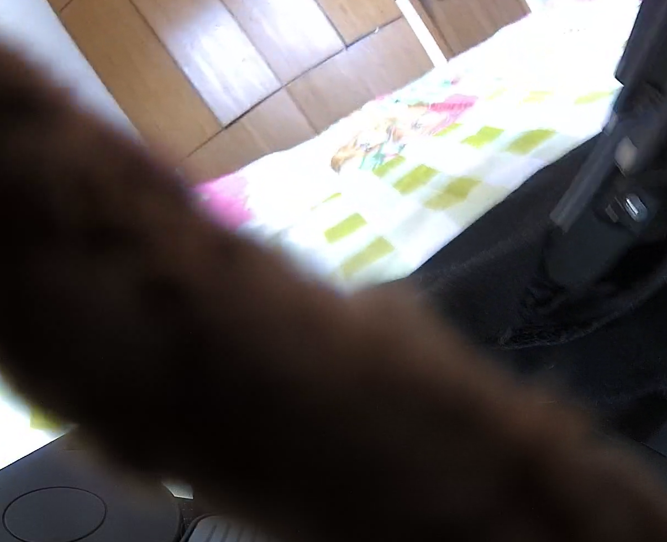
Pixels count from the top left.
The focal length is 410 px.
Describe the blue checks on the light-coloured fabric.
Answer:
The checks on the fabric are yellow-green, not blue.
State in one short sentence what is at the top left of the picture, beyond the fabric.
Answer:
There is a brown, wood-look surface divided into panels or tiles by dark lines.
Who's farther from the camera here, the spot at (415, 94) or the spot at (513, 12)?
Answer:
the spot at (513, 12)
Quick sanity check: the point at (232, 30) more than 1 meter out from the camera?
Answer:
yes
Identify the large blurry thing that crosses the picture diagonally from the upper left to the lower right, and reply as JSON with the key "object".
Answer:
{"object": "dark brown, fuzzy-looking object, too blurry to identify"}
